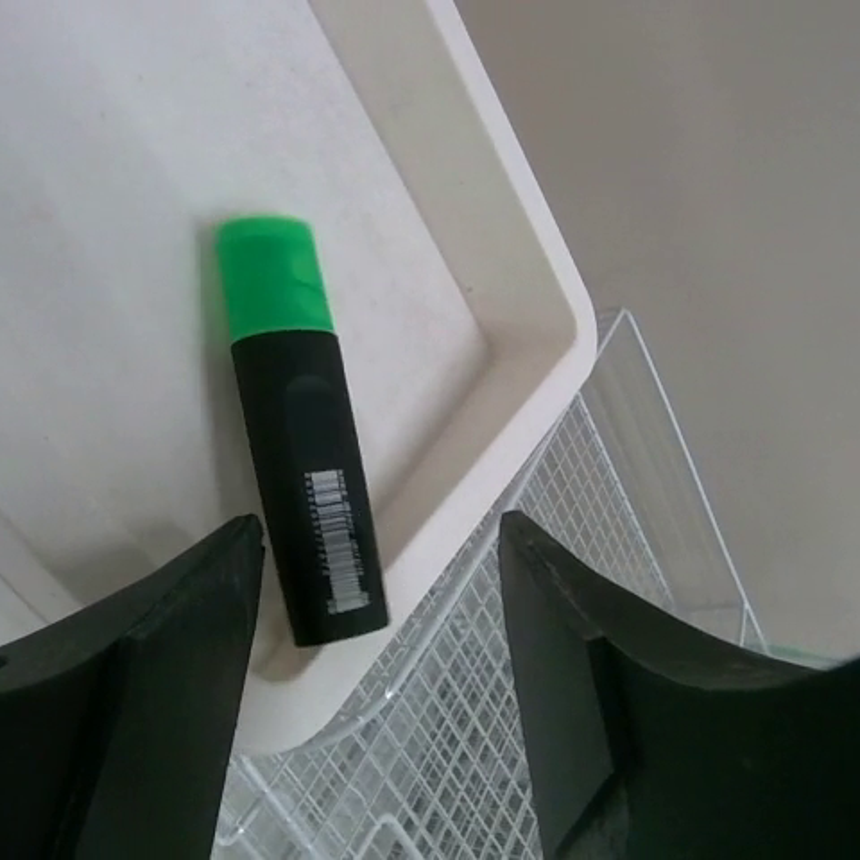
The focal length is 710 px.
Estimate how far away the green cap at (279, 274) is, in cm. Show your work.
True size ≈ 2.4 cm
Opposite edges: (223, 283), (319, 269)
Size in pixels = √((319 − 223)² + (283 − 269)²) = 97 px
Depth = focal length × true size ÷ size in pixels = 710 × 2.4 ÷ 97 = 17.6 cm
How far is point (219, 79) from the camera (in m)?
0.194
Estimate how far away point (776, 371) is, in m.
0.401
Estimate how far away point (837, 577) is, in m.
0.458
